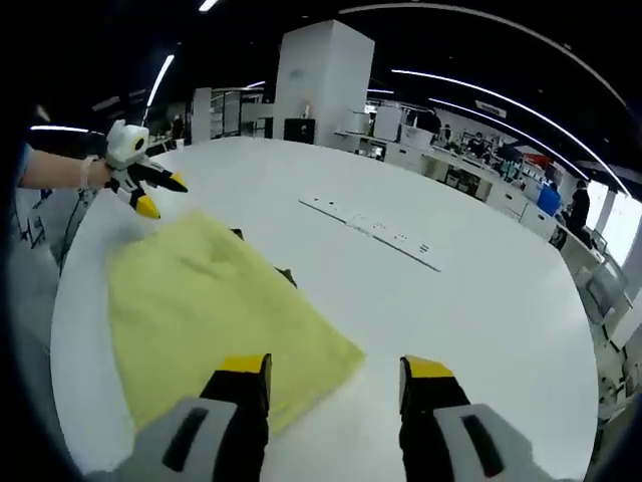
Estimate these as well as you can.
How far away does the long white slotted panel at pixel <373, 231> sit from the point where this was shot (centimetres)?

33.8cm.

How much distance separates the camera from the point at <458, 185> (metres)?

3.740m.

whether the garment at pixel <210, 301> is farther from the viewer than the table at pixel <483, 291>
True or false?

False.

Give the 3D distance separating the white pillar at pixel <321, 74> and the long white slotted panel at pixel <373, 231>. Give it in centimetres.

275.6cm.

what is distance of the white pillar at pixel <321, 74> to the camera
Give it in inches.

76.2in.

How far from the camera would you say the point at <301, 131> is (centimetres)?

227.5cm.

